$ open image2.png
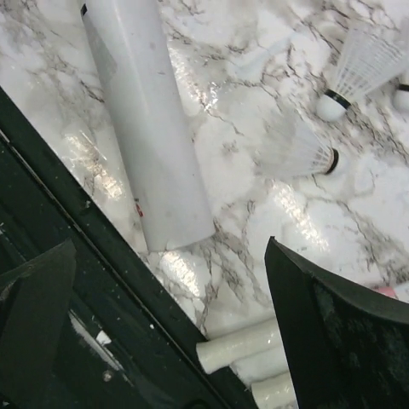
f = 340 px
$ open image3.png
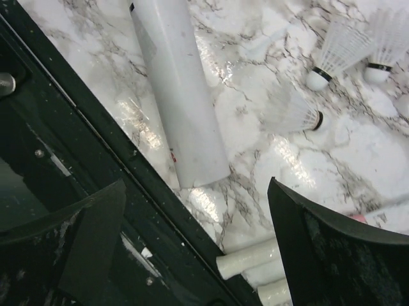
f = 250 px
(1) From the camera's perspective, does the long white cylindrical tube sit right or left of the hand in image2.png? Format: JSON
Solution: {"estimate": "right"}
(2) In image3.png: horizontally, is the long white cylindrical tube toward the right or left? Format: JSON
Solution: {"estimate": "right"}
